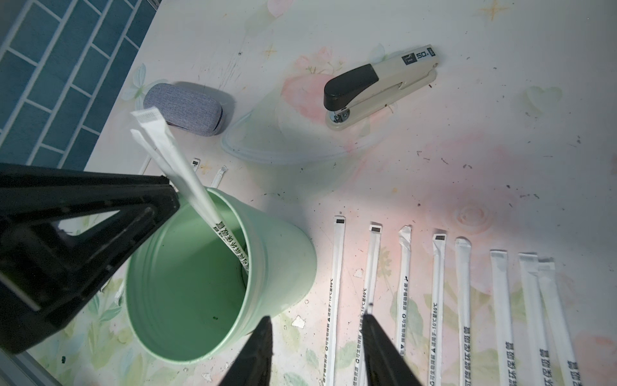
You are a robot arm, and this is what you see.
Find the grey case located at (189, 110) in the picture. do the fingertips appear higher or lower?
lower
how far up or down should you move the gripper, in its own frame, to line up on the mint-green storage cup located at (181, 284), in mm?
62 mm down
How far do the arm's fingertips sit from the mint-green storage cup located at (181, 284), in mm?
156 mm
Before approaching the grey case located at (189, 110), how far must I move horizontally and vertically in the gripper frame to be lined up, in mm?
200 mm left and 53 mm up
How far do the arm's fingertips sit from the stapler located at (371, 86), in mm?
258 mm
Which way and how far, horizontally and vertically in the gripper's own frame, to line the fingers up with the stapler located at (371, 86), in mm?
71 mm right and 86 mm up
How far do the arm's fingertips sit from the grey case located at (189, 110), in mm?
373 mm
